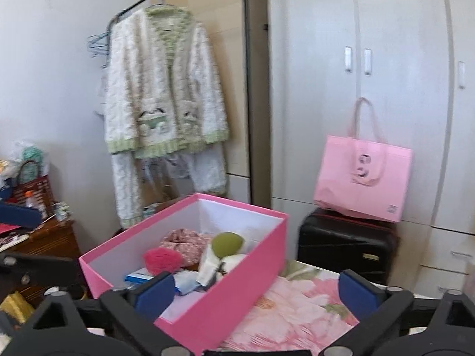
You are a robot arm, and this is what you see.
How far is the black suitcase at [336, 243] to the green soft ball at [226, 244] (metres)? 0.581 metres.
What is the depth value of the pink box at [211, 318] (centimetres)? 31.2 centimetres.
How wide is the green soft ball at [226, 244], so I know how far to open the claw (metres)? 0.052 metres.
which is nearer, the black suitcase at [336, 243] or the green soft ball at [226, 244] The green soft ball.
